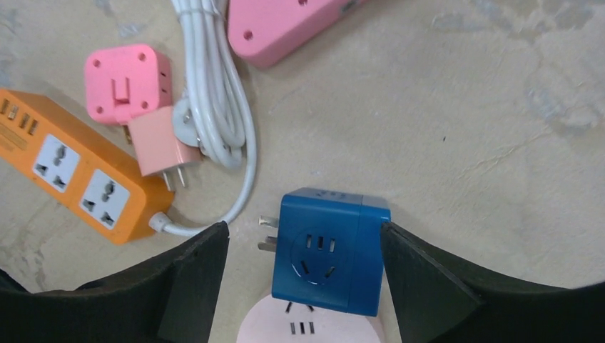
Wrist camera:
Input: Is the power strip at pixel (63, 156) further left than the gripper is? True or false?
Output: true
Input: What's the approach distance from the fingertips to the power strip at pixel (63, 156)? Roughly is fine.
Output: ~87 mm
Input: Is the target, the blue plug cube at pixel (328, 255), left or right of where the fingers are?
Output: right
